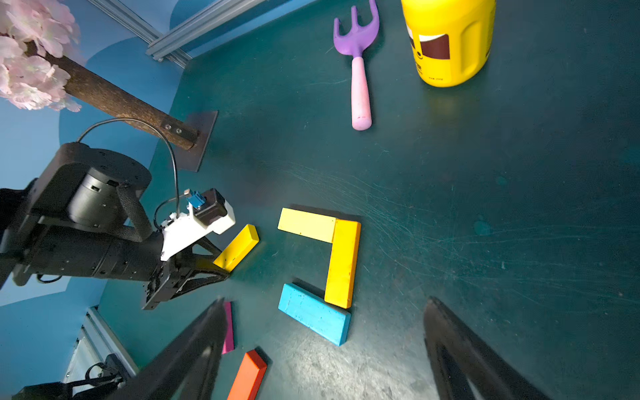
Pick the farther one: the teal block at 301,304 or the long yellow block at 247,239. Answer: The long yellow block.
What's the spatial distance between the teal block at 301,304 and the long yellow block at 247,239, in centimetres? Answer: 13.2 centimetres.
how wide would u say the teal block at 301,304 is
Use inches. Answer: 1.3 inches.
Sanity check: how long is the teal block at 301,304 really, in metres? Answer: 0.091 metres.
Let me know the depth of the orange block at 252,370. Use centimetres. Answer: 28.0 centimetres.
